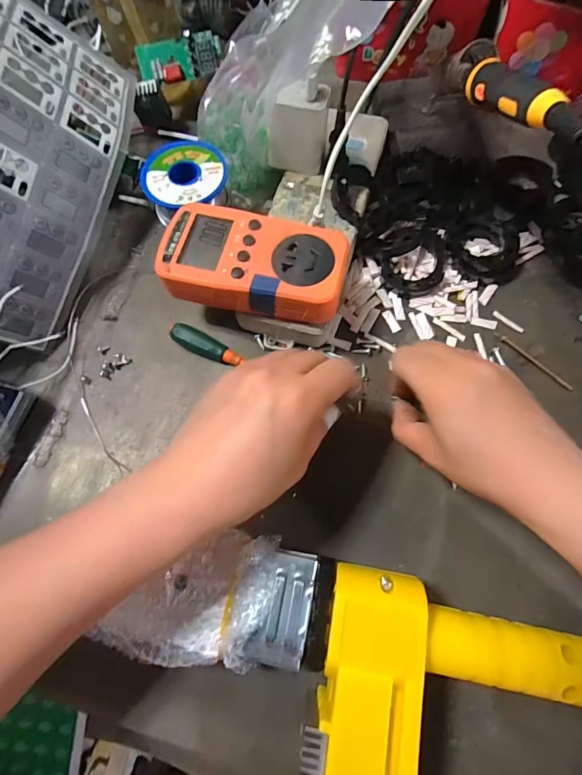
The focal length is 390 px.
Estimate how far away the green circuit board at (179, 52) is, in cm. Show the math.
Opposite edges: (137, 66), (223, 49)
True span ≈ 8.2 cm
Span in pixels = sqrt((223 - 137)^2 + (66 - 49)^2) = 88 px
Distance from the camera = focal length * true span / span in pixels = 390 * 8.2 / 88 = 36.3 cm
